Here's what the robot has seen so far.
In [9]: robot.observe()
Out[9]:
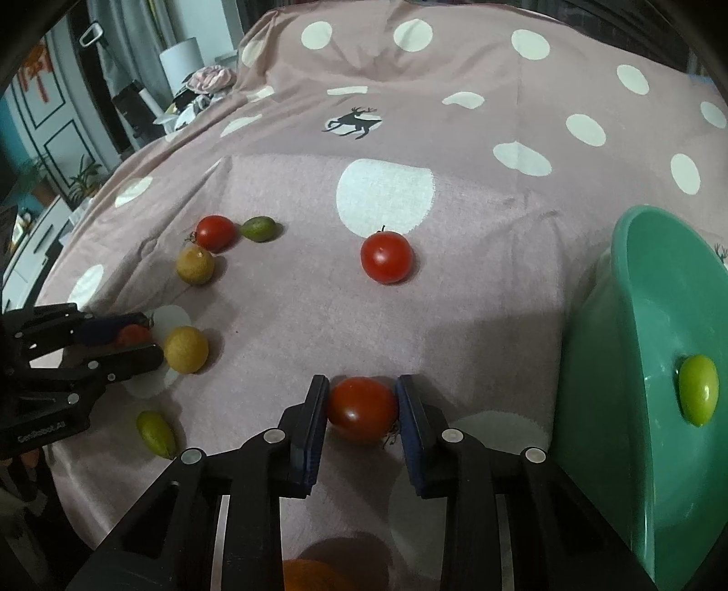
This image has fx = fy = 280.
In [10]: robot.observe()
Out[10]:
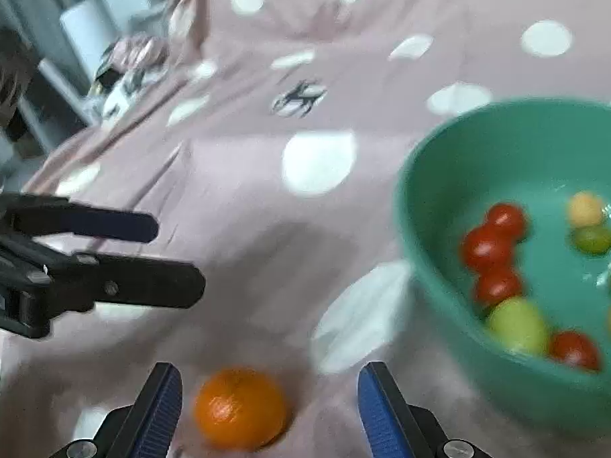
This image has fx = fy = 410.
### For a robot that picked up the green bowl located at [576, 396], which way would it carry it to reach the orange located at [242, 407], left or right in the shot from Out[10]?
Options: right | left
left

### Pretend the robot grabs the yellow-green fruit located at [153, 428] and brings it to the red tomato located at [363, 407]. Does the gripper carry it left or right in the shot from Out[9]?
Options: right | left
right

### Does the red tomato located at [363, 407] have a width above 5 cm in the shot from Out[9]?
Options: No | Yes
No

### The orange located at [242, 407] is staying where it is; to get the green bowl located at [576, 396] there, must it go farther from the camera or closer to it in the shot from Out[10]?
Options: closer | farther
farther

